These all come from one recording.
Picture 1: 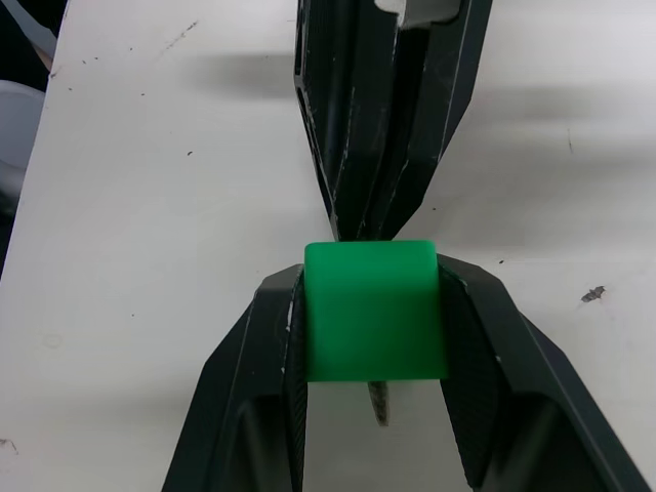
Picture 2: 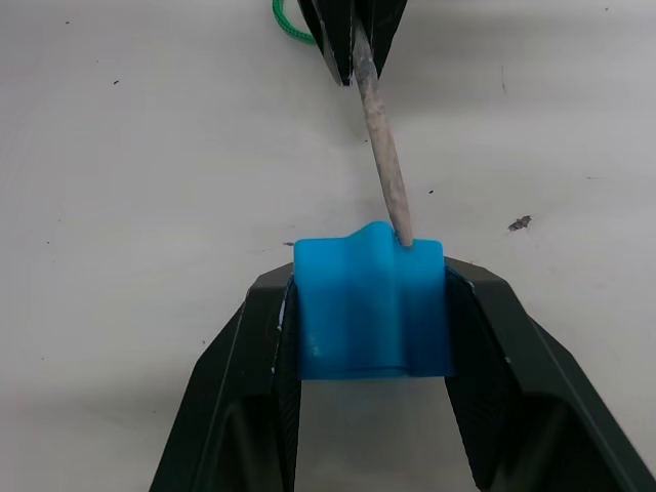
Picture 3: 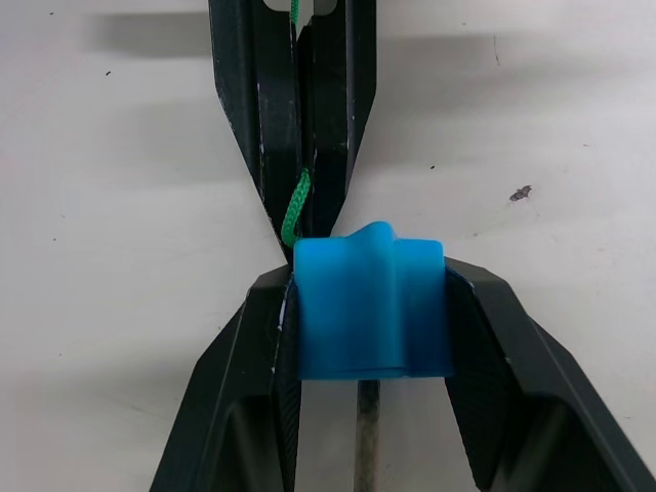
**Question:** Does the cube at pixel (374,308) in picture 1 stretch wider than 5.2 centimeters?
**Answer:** No.

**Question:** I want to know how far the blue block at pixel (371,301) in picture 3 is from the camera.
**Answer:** 7.6 centimeters.

